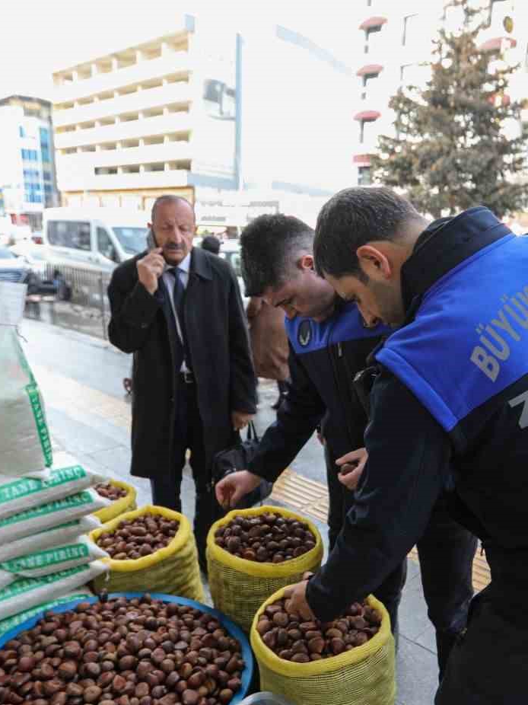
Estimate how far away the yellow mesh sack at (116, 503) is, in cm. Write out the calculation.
Edges: (108, 479), (108, 522)
Actual span ≈ 21.2 cm
Apparent span = 522 - 479 = 43 px
Focal length ≈ 590 px
Distance from the camera = focal length * actual span / apparent span = 590 * 21.2 / 43 = 290.9 cm
